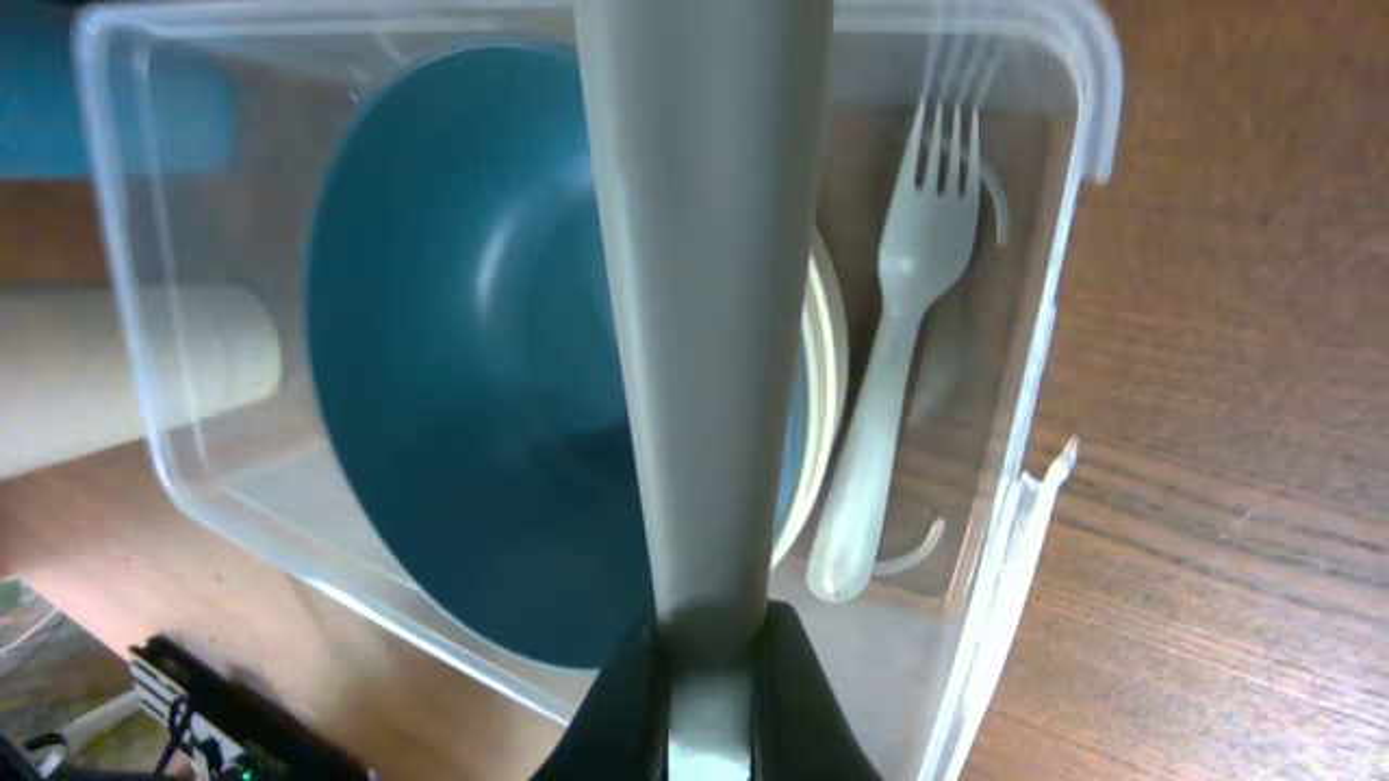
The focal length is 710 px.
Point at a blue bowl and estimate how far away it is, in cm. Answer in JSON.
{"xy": [461, 306], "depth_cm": 25.5}
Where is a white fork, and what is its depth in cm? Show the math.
Pixel: (934, 213)
Edge pixels: (833, 599), (963, 106)
Size in the image = √((963 - 833)² + (599 - 106)²) = 510 px
Real size ≈ 16.6 cm
Distance = focal length · real size / size in the image = 710 · 16.6 / 510 = 23.1 cm
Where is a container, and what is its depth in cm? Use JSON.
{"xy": [205, 226], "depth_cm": 28.5}
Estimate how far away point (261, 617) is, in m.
0.487
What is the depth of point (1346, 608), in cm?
18.4
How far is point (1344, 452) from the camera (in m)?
0.176
